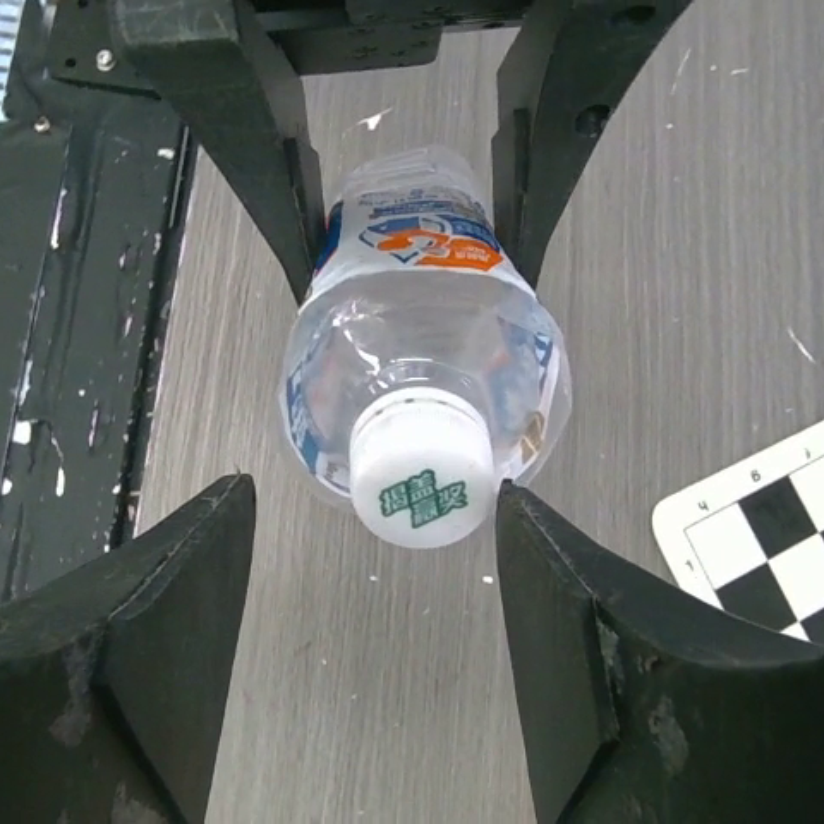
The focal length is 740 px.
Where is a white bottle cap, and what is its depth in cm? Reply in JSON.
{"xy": [424, 479], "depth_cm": 14.6}
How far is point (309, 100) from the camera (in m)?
0.447
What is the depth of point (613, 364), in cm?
43.4
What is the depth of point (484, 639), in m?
0.397
